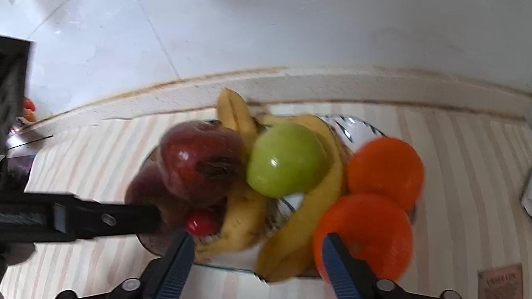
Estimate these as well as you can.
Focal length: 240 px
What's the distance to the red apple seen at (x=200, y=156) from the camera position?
Roughly 14.7cm from the viewpoint.
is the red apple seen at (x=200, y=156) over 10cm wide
Nope
